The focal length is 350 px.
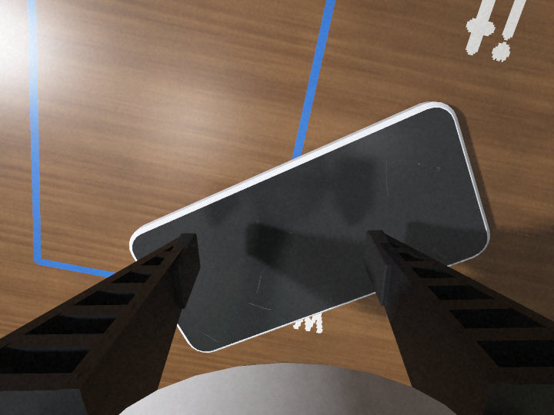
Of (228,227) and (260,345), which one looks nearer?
(228,227)

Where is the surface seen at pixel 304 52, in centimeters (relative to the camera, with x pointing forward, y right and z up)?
(13.8, 1.1, 6.0)

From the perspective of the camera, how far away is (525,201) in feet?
0.507

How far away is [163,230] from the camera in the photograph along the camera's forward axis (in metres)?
0.155

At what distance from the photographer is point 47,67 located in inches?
5.59

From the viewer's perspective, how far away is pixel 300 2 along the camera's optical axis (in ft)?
0.434

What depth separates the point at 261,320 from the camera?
0.552 feet

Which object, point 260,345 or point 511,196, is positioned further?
point 260,345

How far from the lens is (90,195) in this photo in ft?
0.522

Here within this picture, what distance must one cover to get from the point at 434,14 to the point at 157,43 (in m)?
0.106

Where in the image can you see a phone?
(320,224)

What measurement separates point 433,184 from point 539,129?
0.049 m

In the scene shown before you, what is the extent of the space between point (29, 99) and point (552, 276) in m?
0.244

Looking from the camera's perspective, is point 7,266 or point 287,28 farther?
point 7,266

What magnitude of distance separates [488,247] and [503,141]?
0.157 ft

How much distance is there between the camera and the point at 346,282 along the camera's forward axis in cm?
16.0

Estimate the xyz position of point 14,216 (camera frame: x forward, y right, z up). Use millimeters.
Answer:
(163, -121, -4)

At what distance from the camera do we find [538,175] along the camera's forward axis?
151 millimetres
